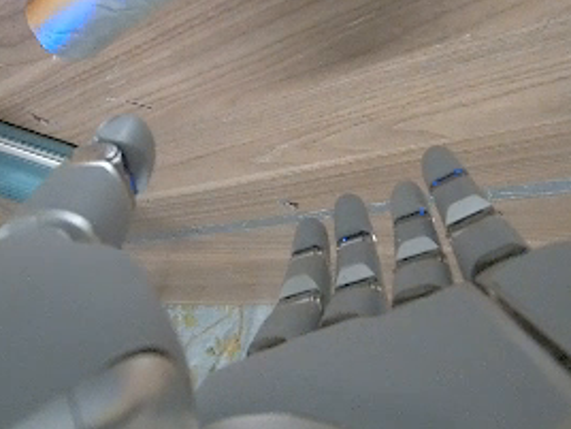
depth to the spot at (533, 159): 344 millimetres
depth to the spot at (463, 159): 360 millimetres
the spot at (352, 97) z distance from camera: 325 millimetres
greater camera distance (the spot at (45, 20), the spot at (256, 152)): the spot at (256, 152)
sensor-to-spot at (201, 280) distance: 758 millimetres
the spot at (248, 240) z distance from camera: 579 millimetres
